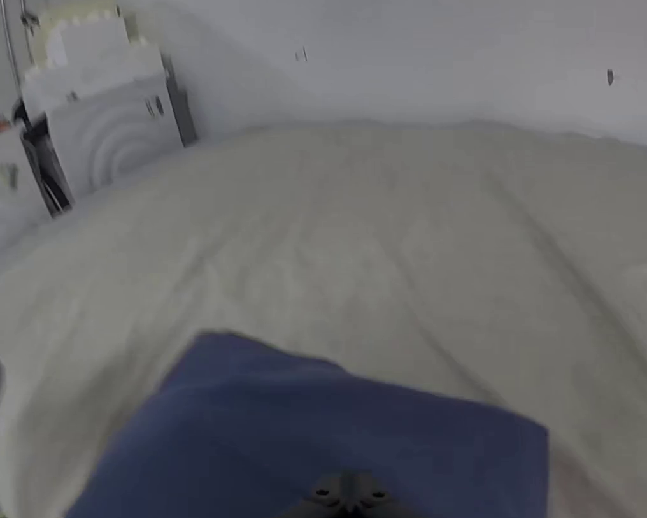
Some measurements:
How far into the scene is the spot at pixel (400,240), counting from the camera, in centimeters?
36.0
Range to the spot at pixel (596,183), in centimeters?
43.7
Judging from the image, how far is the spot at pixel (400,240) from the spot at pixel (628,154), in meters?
0.675
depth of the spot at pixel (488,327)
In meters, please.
0.236
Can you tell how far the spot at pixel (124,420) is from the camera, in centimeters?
22.0
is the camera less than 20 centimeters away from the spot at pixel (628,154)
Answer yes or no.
No
